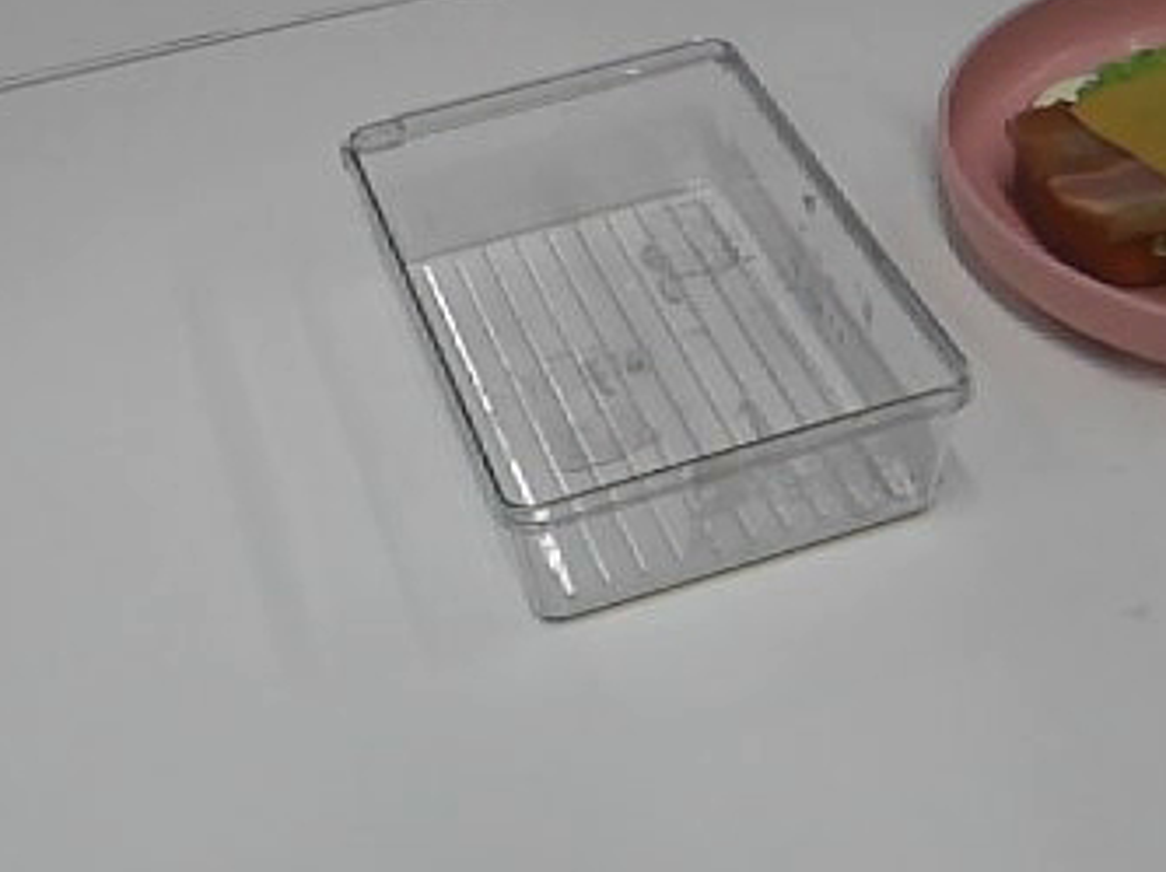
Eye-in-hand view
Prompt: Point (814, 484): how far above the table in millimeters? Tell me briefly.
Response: Its height is 22 mm.

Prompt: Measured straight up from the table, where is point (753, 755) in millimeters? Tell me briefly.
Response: Its height is 0 mm.

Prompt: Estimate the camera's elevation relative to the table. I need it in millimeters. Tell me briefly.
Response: It's 356 mm up.

